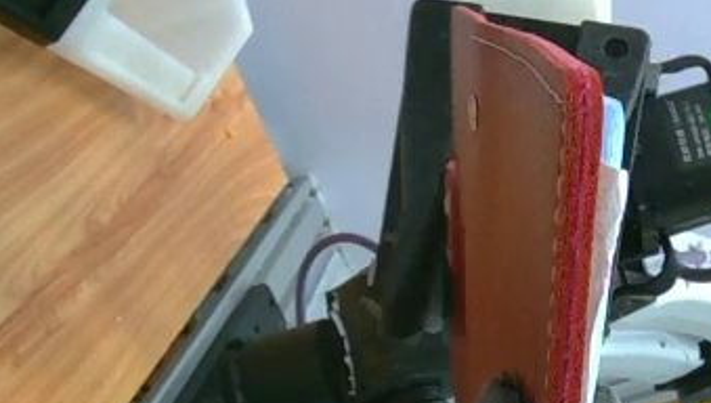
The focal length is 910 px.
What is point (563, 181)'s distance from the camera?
94 mm

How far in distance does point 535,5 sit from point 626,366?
33.2cm

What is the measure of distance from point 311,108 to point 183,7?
0.275 m

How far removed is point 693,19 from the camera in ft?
2.396

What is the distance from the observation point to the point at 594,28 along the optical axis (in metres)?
0.279

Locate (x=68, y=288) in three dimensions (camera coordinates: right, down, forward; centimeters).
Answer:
(-12.7, 4.1, 45.1)

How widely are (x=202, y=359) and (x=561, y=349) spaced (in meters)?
0.460

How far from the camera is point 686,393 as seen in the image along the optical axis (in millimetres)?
603

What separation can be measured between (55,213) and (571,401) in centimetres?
40.1

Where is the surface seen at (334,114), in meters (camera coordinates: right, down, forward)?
(-0.014, -0.074, 0.816)

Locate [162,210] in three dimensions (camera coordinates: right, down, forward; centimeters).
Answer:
(-10.7, 0.7, 56.6)

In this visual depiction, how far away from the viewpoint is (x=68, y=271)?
1.496ft

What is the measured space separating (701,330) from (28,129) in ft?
1.264

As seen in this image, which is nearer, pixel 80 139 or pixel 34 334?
pixel 34 334

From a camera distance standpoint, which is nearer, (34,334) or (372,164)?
(34,334)

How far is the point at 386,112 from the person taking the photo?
0.808 m

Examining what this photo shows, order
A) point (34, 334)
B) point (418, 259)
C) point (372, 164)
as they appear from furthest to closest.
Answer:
point (372, 164) → point (34, 334) → point (418, 259)

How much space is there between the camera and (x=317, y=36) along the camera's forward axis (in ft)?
2.606

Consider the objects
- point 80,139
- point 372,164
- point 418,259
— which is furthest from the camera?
point 372,164

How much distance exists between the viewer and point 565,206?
0.093 metres

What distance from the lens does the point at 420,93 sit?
10.90 inches

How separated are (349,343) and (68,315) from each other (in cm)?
14.2

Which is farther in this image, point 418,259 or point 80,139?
point 80,139
